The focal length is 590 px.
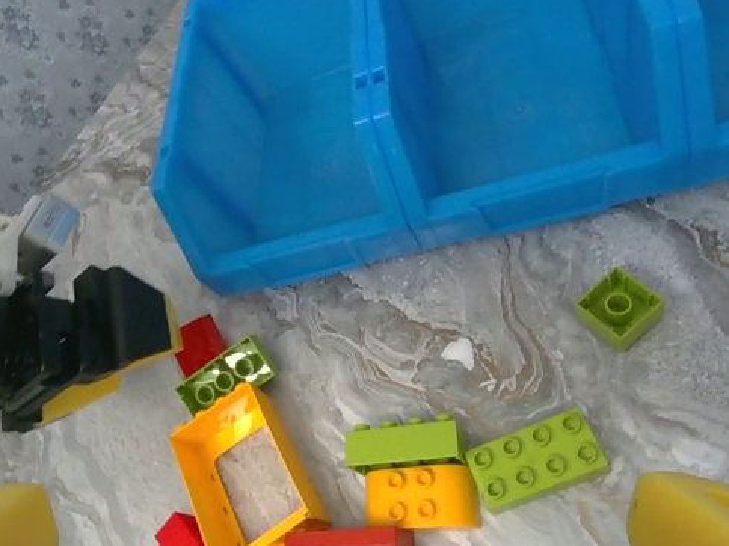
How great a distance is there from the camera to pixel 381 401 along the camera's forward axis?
36.7cm

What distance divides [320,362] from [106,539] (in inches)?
7.58

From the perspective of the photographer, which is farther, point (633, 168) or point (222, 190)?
point (222, 190)

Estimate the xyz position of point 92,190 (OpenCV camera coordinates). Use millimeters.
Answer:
(-280, -85, 594)

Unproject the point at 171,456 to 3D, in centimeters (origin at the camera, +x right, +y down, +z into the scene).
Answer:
(-13.6, 12.9, 40.4)

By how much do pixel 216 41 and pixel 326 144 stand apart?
0.407 ft

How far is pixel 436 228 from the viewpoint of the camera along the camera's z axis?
35.7cm

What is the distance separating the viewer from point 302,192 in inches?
18.47

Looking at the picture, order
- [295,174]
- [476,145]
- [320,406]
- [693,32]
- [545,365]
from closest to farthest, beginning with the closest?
1. [693,32]
2. [545,365]
3. [320,406]
4. [476,145]
5. [295,174]

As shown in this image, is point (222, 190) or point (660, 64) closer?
point (660, 64)

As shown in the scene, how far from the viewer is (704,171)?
321 mm

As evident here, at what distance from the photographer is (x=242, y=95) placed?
1.642ft

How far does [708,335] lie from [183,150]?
335 mm

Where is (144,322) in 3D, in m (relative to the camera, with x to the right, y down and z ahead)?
(-0.122, 0.027, 0.320)

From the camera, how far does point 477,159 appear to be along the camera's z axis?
0.42 metres

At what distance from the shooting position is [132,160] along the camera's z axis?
0.59 m

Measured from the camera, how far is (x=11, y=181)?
0.66 meters

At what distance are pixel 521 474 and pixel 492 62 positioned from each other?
312 mm

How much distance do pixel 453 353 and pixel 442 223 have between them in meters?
0.08

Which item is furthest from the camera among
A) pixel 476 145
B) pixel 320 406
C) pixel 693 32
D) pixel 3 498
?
pixel 476 145

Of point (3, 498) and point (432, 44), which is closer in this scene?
point (3, 498)

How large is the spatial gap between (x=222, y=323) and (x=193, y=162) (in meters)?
0.12

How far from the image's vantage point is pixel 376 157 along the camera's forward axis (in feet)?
1.10
